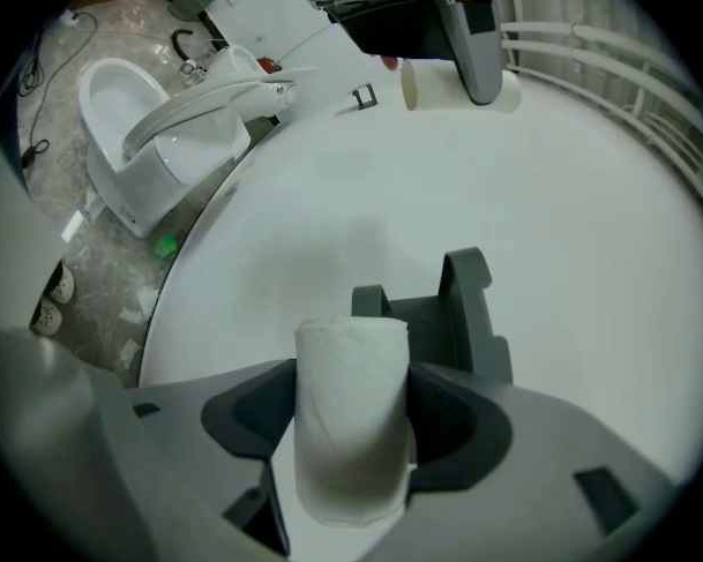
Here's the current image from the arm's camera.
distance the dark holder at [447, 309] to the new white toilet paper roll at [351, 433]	5 in.
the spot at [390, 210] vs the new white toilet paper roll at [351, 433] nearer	The new white toilet paper roll at [351, 433].
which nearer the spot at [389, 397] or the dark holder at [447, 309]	The spot at [389, 397].
